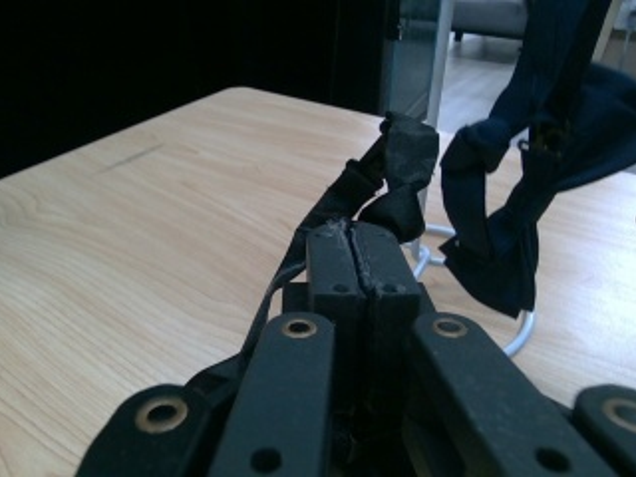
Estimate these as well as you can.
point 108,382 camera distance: 23.6 cm
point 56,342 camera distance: 25.9 cm
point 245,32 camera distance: 137.8 cm
